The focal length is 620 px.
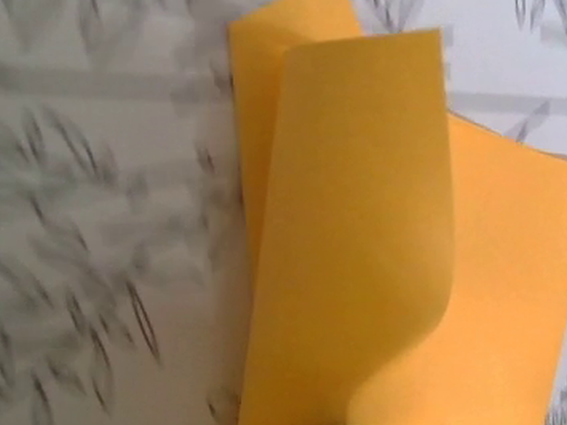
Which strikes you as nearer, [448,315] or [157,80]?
[157,80]

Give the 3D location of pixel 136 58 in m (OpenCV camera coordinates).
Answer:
(-0.016, -0.017, 0.070)

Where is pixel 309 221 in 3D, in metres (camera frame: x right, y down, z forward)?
(0.003, 0.001, 0.079)

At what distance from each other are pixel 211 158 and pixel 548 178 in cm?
6.2

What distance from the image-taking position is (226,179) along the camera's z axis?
3.05 inches

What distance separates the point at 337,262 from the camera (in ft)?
0.264

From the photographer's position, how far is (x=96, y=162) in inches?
2.75

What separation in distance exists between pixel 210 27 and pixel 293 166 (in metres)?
0.019

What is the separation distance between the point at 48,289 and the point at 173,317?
0.015m

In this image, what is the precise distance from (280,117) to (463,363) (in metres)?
0.055

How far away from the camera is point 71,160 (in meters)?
0.068

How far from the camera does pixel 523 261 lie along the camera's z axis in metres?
0.106

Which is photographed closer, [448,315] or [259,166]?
[259,166]

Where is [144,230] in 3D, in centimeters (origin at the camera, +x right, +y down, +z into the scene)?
(-1.6, 0.2, 7.4)

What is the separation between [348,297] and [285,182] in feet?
0.059

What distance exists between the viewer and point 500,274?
0.341 feet

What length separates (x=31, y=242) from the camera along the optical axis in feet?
0.223

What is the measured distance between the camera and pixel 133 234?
7.3 cm

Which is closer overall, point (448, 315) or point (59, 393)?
point (59, 393)

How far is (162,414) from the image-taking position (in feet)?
0.259
